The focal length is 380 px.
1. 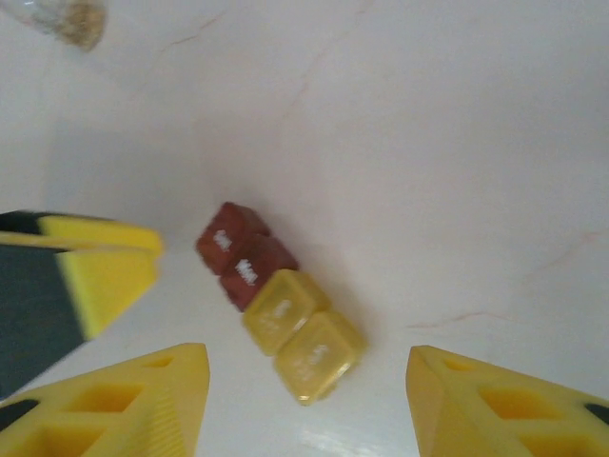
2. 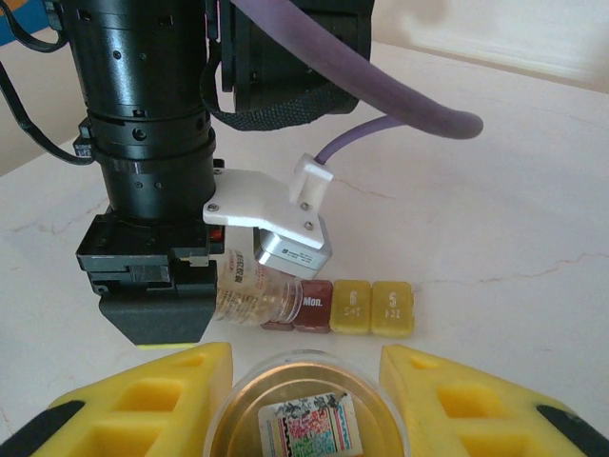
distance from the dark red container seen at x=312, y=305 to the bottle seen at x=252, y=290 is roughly 5.4cm
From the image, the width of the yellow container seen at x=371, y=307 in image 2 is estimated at 3.3cm.
